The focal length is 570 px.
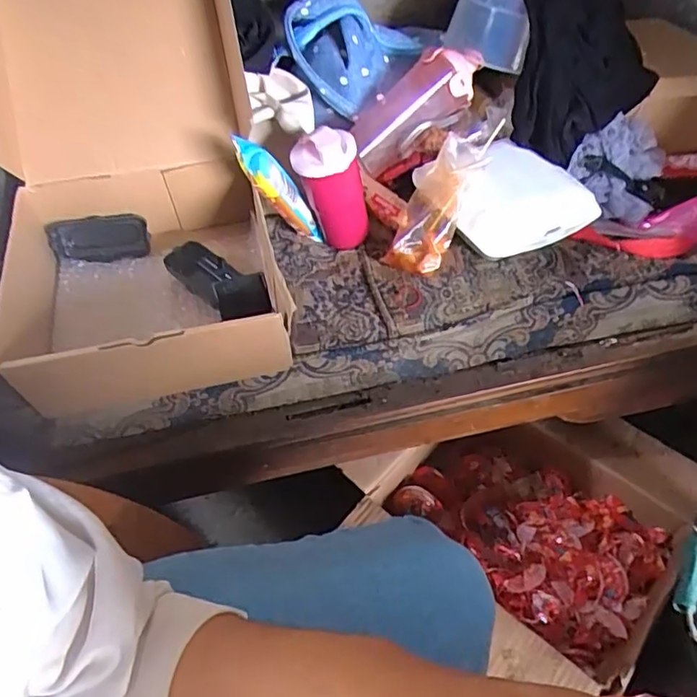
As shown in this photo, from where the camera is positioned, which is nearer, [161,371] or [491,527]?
[161,371]

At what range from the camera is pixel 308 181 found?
2.114 ft

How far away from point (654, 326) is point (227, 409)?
0.513m

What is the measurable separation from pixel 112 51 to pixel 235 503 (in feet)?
2.022

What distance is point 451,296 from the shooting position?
66.2 cm

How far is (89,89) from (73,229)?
0.164 meters

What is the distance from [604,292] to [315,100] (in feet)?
1.517

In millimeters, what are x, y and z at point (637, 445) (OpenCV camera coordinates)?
(397, 133, 779)

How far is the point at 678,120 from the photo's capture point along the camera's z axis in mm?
749

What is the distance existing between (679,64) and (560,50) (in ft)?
0.624

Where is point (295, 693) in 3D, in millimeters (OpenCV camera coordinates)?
(-21, 138, 227)

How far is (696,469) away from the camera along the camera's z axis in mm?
775

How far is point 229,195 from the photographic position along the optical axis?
698 mm

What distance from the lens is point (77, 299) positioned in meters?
0.659

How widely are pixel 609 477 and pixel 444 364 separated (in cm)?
31.4

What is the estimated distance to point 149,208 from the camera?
695 millimetres

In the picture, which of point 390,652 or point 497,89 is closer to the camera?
point 390,652

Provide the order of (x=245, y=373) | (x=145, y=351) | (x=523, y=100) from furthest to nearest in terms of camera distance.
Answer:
(x=523, y=100) → (x=245, y=373) → (x=145, y=351)

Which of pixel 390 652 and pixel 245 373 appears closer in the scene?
pixel 390 652

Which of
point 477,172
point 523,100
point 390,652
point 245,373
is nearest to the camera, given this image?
point 390,652

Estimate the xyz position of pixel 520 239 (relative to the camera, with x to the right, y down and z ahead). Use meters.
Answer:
(0.203, -0.129, 0.668)

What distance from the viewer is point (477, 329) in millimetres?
646

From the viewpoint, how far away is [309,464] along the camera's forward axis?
26.14 inches
